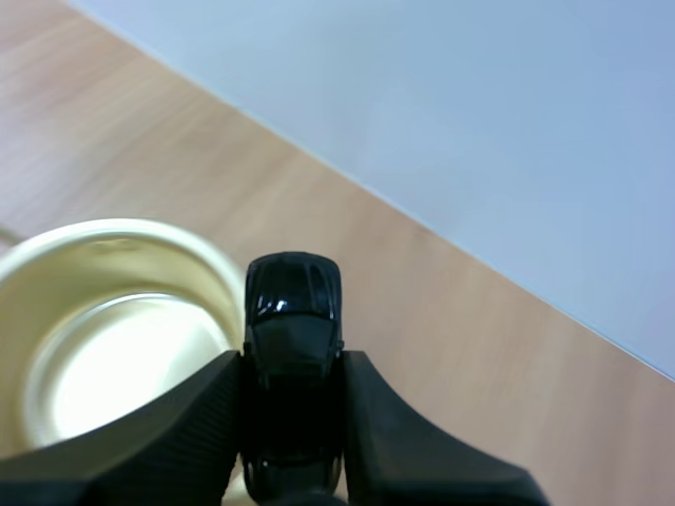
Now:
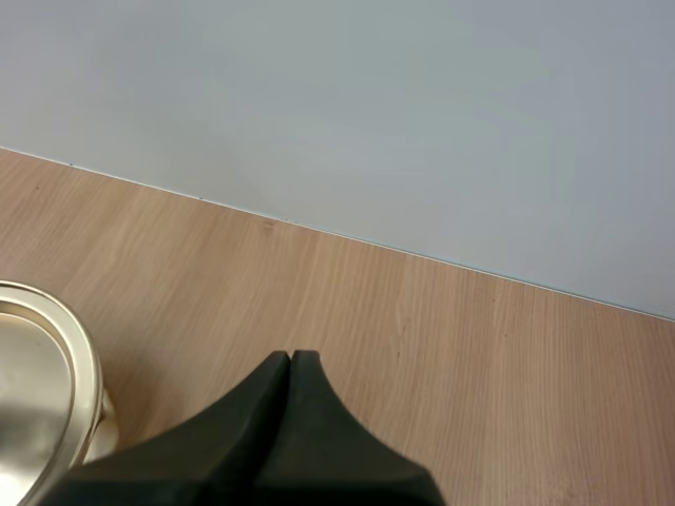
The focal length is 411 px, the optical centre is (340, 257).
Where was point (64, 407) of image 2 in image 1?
hidden
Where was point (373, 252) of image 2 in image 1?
[521, 296]
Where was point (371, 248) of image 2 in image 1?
[519, 291]
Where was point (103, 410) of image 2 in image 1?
hidden
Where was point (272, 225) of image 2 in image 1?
[426, 234]
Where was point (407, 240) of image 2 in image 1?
[563, 297]
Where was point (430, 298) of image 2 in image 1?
[570, 365]
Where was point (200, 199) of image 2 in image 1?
[359, 184]
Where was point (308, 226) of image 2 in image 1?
[461, 247]
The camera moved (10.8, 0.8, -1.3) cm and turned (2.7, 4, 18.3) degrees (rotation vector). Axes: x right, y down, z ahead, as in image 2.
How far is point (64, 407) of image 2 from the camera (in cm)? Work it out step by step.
In image 1: hidden, so can't triangulate
Depth ~ 22.7 cm
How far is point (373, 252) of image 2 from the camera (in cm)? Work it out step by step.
In image 1: (521, 296)
Lens distortion: small
Corrected for the turn = (521, 296) rotated by (-2.7, -4, -18.3) degrees = (494, 261)
Shift in x = 494 - 373 = 121 px
Pixels from centre = 494 - 340 = 154 px
Depth = (focal length * move right - pixels from centre * move ahead) / shift = (411 * 10.8 - 154 * (-1.3)) / 121 = (4438.8 - (-200.2)) / 121 = 4639 / 121 = 38.3 cm
